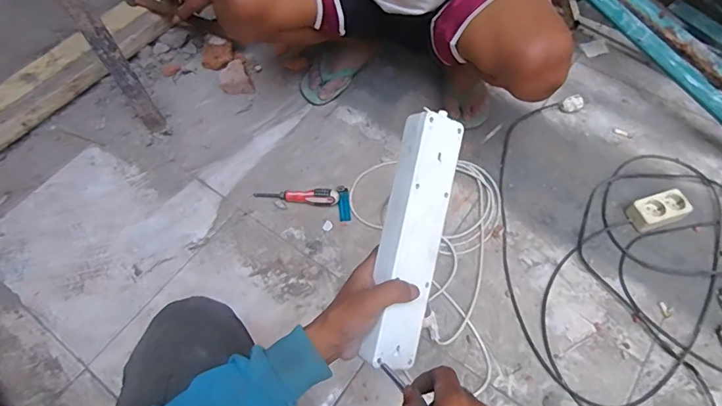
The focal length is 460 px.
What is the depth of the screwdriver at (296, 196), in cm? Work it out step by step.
Opposite edges: (253, 196), (339, 196)
Real size across the line of sight ~ 17.8 cm
Apparent size = 339 - 253 = 86 px
Depth = focal length * real size / apparent size = 460 * 17.8 / 86 = 95.2 cm
